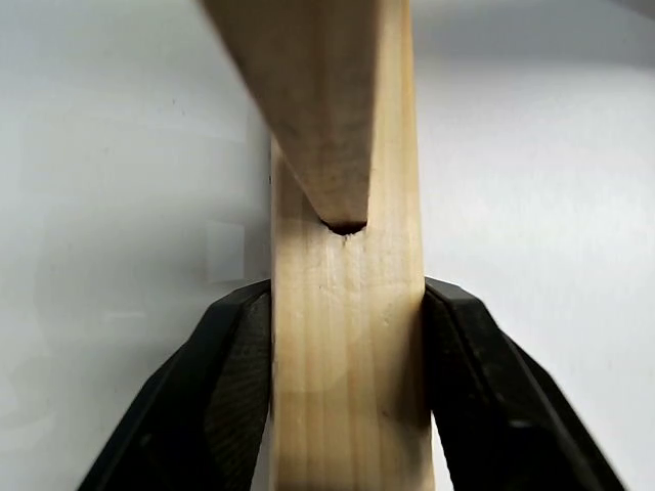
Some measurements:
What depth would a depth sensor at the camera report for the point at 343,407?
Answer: 7.5 centimeters.
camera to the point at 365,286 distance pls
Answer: 7.9 centimeters.
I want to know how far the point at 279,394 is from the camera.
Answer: 7.6 centimeters.
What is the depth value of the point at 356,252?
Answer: 8.0 centimeters.
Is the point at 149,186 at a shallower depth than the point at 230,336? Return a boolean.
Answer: False
